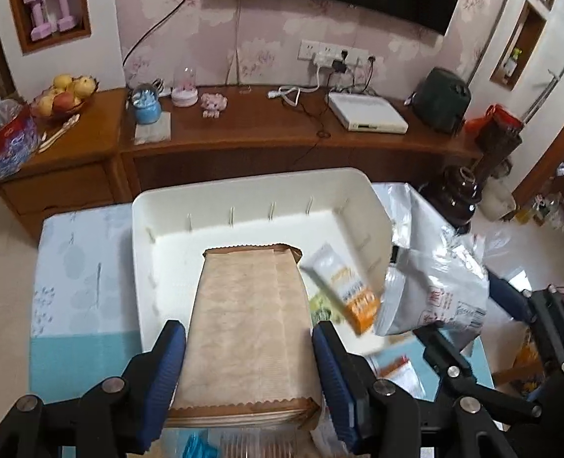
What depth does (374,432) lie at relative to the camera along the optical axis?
0.063 meters

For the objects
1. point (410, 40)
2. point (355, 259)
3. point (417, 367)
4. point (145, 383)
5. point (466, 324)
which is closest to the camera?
point (145, 383)

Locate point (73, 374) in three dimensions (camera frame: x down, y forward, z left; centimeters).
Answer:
(17.5, 27.3, 25.0)

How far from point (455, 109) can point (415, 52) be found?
0.344m

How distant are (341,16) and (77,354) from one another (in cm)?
141.1

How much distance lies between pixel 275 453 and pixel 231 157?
3.191 ft

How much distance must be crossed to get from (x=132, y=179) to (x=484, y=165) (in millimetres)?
1845

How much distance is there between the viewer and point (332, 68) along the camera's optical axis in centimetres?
125.8

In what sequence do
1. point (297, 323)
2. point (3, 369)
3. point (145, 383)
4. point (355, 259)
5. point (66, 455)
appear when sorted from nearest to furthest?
point (145, 383), point (297, 323), point (66, 455), point (355, 259), point (3, 369)

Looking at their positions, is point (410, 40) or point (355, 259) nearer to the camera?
point (355, 259)

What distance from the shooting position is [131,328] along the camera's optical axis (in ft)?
1.068

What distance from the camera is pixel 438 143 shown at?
1324mm

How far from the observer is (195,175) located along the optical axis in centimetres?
109.2

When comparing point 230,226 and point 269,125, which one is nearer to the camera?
point 230,226

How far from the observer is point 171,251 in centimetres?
39.4

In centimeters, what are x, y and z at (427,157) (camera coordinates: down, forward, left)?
(-35.4, 133.2, -71.4)

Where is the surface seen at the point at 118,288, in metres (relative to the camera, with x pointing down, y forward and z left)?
(0.076, 0.351, 0.212)

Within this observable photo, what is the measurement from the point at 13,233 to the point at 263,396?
5.039 ft

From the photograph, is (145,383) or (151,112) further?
(151,112)

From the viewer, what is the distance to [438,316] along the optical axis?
15.2 cm

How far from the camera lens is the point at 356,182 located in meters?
0.433

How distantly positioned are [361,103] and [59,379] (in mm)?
1401

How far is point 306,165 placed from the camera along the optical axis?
1.191m
